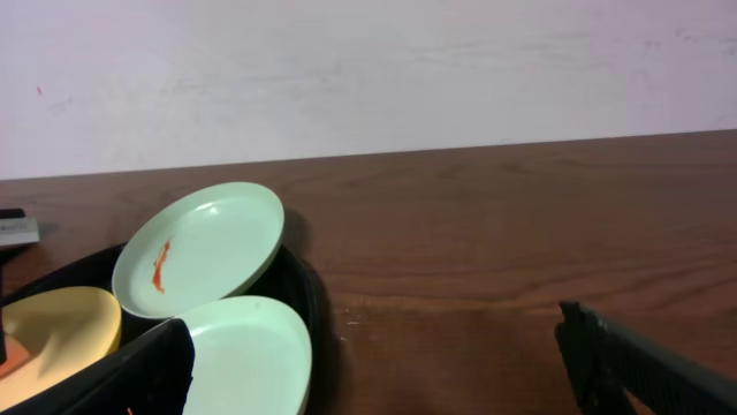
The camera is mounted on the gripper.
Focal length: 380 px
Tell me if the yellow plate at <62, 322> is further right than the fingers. no
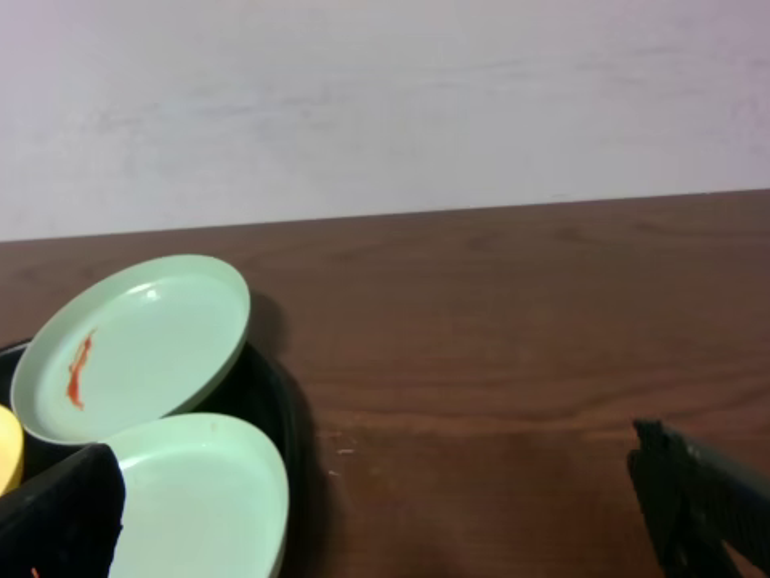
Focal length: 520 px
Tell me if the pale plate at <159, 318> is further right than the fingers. no
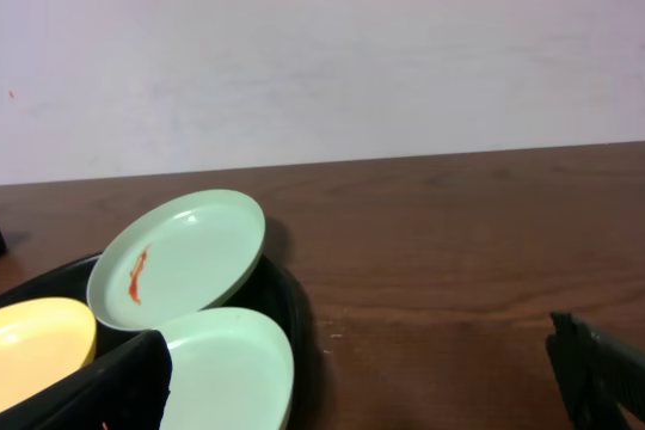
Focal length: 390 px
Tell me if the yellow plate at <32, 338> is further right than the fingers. no
